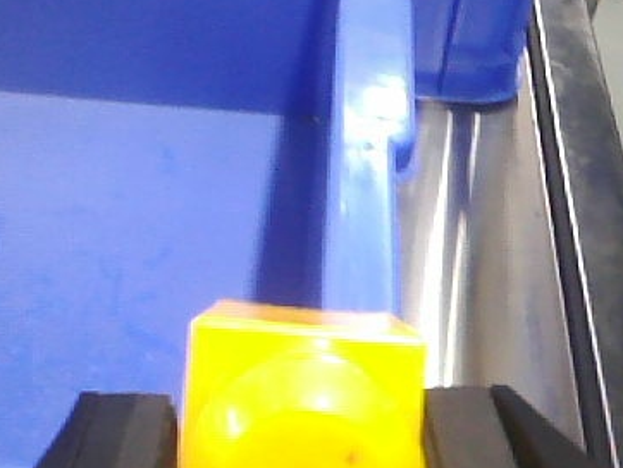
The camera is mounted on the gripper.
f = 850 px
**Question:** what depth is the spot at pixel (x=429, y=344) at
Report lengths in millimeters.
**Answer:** 380

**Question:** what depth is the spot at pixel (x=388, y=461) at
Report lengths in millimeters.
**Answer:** 94

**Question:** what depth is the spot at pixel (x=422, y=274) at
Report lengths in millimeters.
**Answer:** 415

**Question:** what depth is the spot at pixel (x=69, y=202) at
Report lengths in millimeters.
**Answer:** 431

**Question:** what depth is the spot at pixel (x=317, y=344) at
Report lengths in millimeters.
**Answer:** 100

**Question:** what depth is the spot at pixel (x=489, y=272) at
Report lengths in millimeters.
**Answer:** 416

